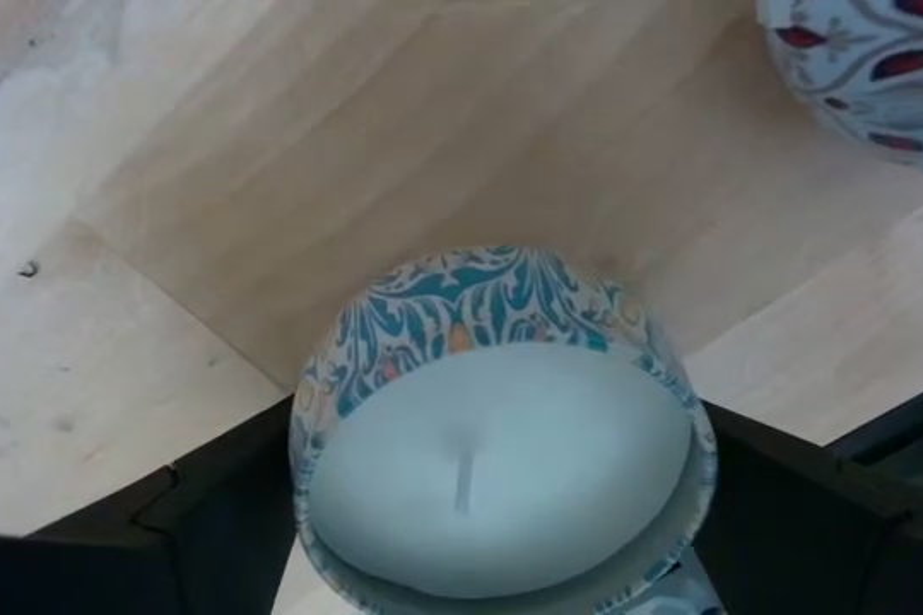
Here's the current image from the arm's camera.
[request] If this photo were turned upside down, which would then appear higher in it: the patterned cup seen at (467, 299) or the blue-patterned candle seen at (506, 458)?
[reply] The blue-patterned candle
[request] A curtain is lowered over the photo from its top edge. Which of the blue-patterned candle or the patterned cup gets covered first?
[reply] The patterned cup
